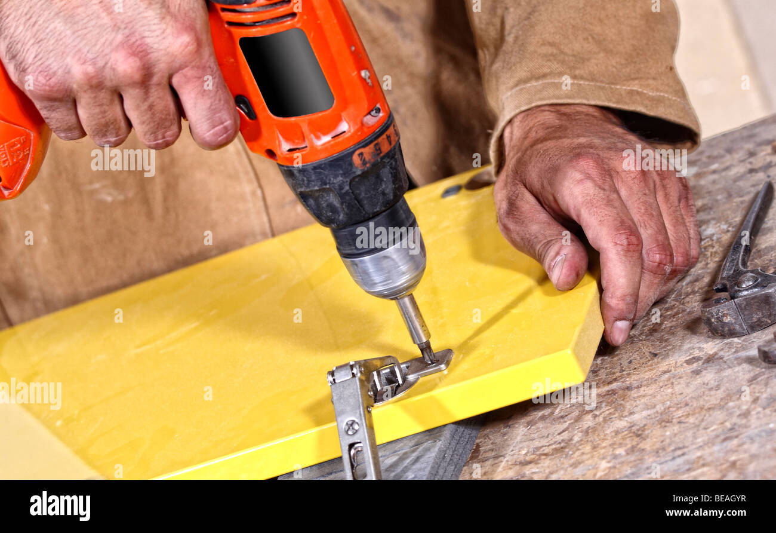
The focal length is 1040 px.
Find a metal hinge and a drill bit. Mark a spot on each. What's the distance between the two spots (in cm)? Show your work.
Metal hinge: pixel (369, 395), depth ≈ 60.2 cm
Drill bit: pixel (416, 326), depth ≈ 62.2 cm
Difference across the image ≈ 4.7 cm
Depth difference = 62.2 - 60.2 = 2.0 cm
Straight-line distance = √(difference across the image² + depth difference²) = √(4.7² + 2.0²) = 5.1 cm
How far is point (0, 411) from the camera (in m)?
0.762
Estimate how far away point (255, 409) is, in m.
0.657
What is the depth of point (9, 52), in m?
0.605
